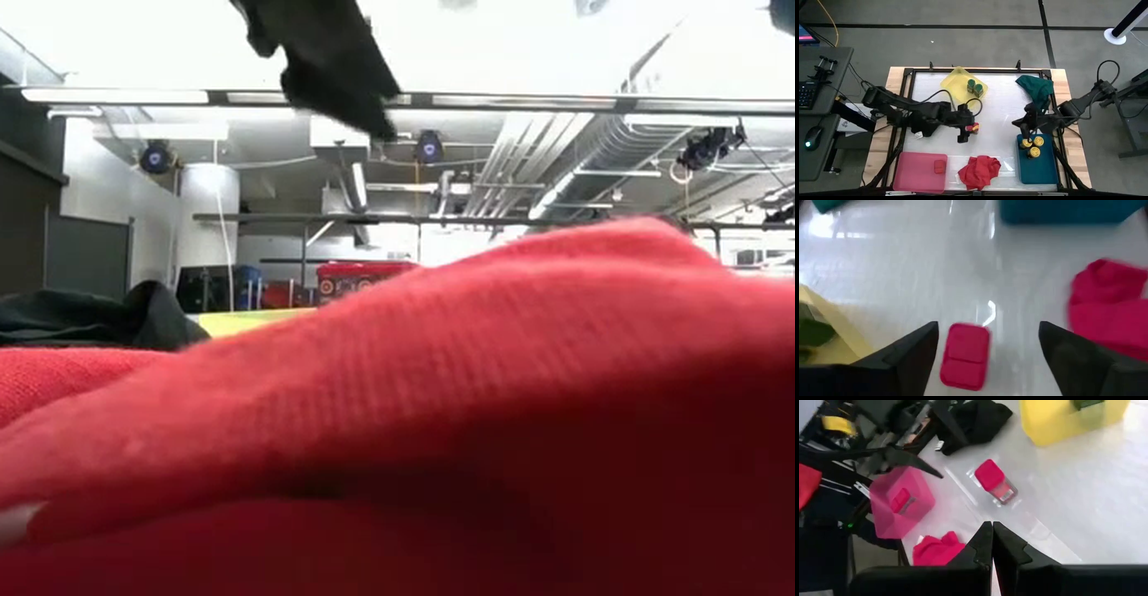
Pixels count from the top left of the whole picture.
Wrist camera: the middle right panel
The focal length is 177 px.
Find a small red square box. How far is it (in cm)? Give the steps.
Pixel: (965, 355)
Opposite edges: (944, 352), (987, 360)
Apparent size = √((987 - 944)² + (360 - 352)²) = 44 px
Actual size ≈ 4.7 cm
Depth = focal length · actual size / apparent size = 177 · 4.7 / 44 = 18.9 cm
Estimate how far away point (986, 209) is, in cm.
37.6
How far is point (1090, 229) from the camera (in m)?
0.34
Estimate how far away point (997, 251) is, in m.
0.34
